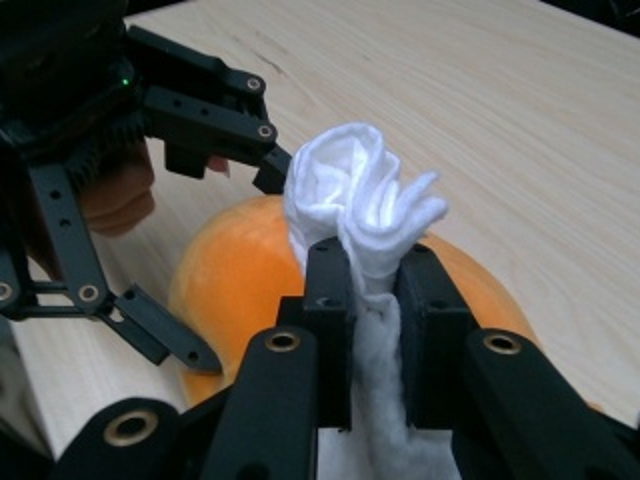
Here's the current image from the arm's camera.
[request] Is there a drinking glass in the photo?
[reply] No, there is no drinking glass in view.
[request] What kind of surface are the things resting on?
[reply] They are on a light wood-grain tabletop.
[request] Between the white wipe located at (361, 205) and pixel (41, 227), what's the distance? [mm] No need to be exact.
[reply] 120mm.
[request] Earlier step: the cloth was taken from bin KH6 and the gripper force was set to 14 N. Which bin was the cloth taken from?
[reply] Bin KH6
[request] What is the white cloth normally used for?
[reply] Wiping or cleaning things
[request] Figure out whether pixel (41, 227) or the white wipe located at (361, 205) is nearer the camera.
[reply] The white wipe located at (361, 205).
[request] How far back from pixel (489, 415) is pixel (547, 47) along the optical axis? [mm] No need to be exact.
[reply] 376mm.
[request] Distance between pixel (461, 385) and pixel (263, 453) please
[mm] No need to be exact.
[reply] 38mm.
